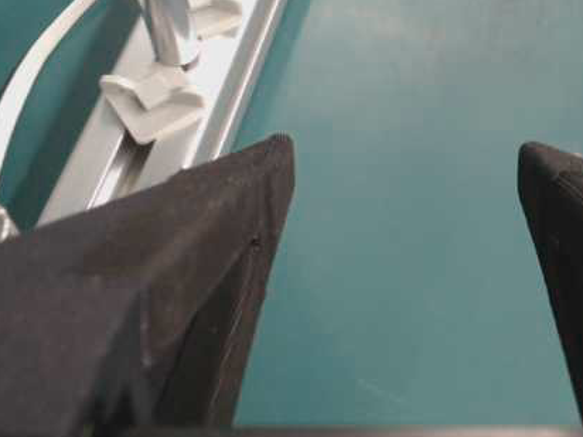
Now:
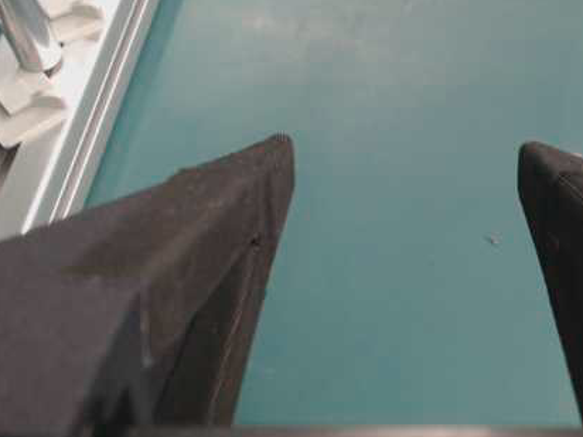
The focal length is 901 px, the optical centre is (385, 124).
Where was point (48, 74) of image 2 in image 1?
[185, 69]
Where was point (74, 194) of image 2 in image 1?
hidden
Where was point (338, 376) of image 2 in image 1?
[471, 408]
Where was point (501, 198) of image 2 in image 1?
out of view
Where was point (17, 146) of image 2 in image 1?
[151, 143]
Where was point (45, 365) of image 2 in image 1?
on the gripper
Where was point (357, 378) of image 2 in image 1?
[491, 411]
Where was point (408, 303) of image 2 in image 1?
[545, 335]
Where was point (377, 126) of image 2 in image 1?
[512, 143]
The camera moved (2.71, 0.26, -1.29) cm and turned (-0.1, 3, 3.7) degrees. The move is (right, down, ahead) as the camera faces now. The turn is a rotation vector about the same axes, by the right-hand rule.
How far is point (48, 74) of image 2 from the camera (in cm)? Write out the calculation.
Match in image 1: (185, 69)
Lens distortion: small
Corrected for the turn = (185, 69) rotated by (0.1, -3, -3.7) degrees = (132, 81)
Parallax in x = 132 - 48 = 84 px
Pixels from centre = 132 - 385 = -253 px
Depth = (focal length · move right - pixels from centre · move ahead) / parallax = (901 · 2.71 - (-253) · (-1.29)) / 84 = (2441.71 - 326.37) / 84 = 2115.34 / 84 = 25.2 cm
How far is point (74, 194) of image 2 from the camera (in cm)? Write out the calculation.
Match in image 1: hidden, so can't triangulate
Depth ≈ 25.2 cm
